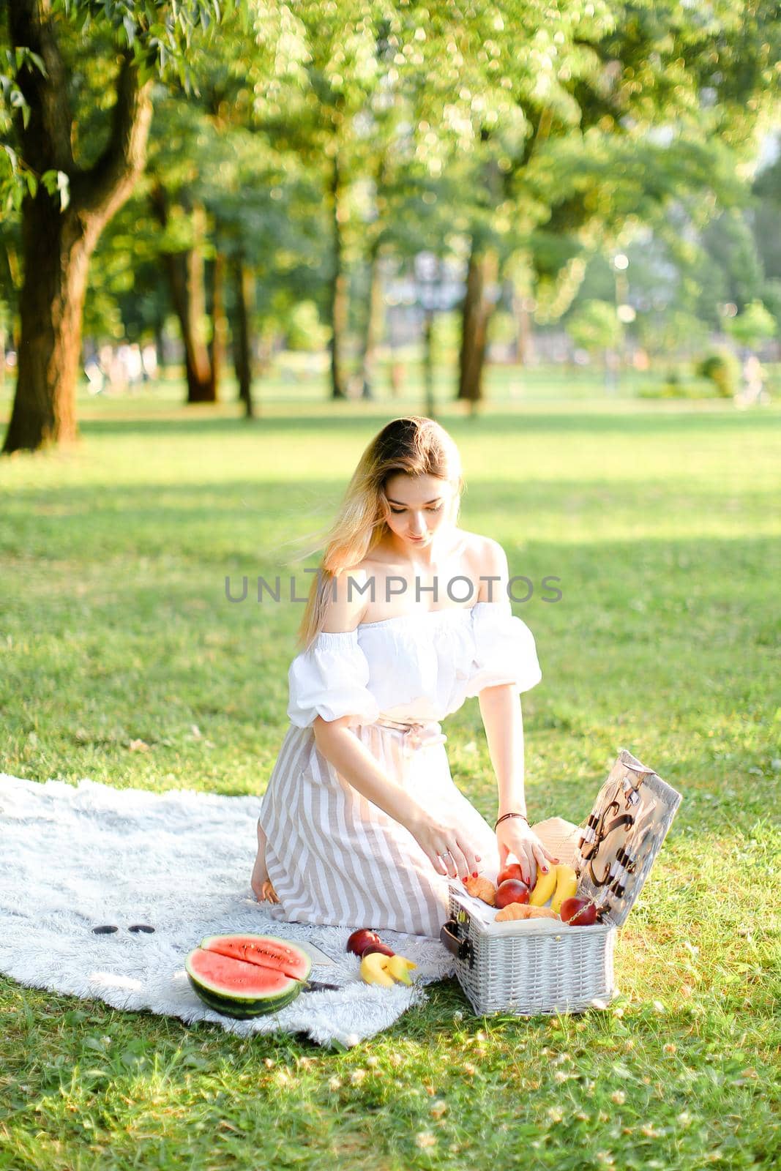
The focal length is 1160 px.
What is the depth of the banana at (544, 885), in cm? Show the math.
Opposite edges: (553, 864), (536, 906)
True span: about 13.2 cm
Apparent span = sqrt((553 - 536)^2 + (906 - 864)^2) = 45 px
Distance from the camera = focal length * true span / apparent span = 1160 * 13.2 / 45 = 340.3 cm
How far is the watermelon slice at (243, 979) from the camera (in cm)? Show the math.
Opposite edges: (185, 961), (299, 995)
True span: about 32.0 cm
Apparent span = sqrt((299 - 185)^2 + (995 - 961)^2) = 119 px
Distance from the camera = focal length * true span / apparent span = 1160 * 32.0 / 119 = 311.9 cm
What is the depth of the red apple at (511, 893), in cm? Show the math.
Opposite edges: (495, 893), (529, 893)
True span: about 9.9 cm
Apparent span = 529 - 495 = 34 px
Distance from the camera = focal length * true span / apparent span = 1160 * 9.9 / 34 = 337.8 cm
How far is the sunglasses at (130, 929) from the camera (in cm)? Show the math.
Opposite edges: (92, 929), (154, 928)
True span: about 19.5 cm
Apparent span = sqrt((154 - 92)^2 + (929 - 928)^2) = 62 px
Distance from the camera = focal length * true span / apparent span = 1160 * 19.5 / 62 = 364.8 cm
